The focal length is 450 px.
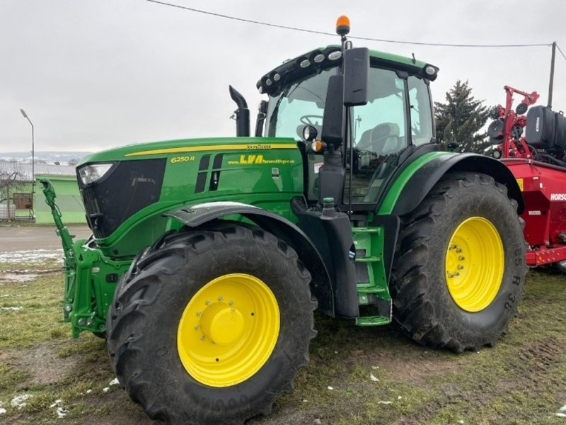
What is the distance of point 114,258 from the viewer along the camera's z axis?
3146 mm

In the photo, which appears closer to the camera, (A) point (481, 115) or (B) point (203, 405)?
(B) point (203, 405)

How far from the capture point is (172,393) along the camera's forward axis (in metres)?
2.41

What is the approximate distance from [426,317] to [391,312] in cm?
28

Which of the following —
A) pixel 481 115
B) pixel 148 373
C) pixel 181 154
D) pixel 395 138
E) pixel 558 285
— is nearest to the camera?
pixel 148 373

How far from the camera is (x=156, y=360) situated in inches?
93.7

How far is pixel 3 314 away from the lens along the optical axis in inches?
187

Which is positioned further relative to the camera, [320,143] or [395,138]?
[395,138]

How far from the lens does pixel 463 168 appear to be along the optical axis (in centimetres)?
409

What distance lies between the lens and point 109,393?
2928 millimetres

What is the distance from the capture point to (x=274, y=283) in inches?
108

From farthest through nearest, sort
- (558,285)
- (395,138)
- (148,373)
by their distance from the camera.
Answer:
(558,285) → (395,138) → (148,373)

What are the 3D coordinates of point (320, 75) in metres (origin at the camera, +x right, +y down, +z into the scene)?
(0.31, -1.14, 3.70)

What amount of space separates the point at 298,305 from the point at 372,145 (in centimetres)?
163

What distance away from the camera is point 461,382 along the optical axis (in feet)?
10.1

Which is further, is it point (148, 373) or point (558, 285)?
point (558, 285)

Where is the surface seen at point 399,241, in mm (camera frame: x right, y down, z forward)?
(936, 236, 3588)

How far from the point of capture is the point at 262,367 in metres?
2.72

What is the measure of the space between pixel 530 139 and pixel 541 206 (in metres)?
1.52

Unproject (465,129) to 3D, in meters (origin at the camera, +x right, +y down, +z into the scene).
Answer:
(10.56, -4.78, 25.84)

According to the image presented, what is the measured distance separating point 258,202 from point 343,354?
140 centimetres

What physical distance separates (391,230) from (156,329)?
1977 millimetres

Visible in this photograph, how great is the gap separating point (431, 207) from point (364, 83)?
1.23 metres
